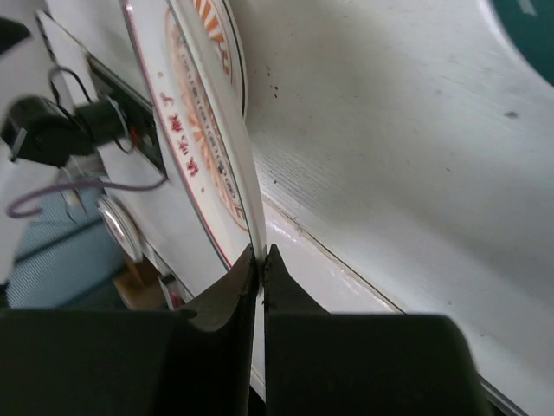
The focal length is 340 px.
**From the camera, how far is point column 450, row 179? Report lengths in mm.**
roughly 176 millimetres

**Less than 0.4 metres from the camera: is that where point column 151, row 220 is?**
no

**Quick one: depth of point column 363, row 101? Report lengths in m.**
roughly 0.193 metres

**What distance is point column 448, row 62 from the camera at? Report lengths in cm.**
roughly 15.0 centimetres

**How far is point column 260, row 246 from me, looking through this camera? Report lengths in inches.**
roughly 4.9 inches

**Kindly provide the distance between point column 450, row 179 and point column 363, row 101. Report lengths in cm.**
roughly 6.4 centimetres

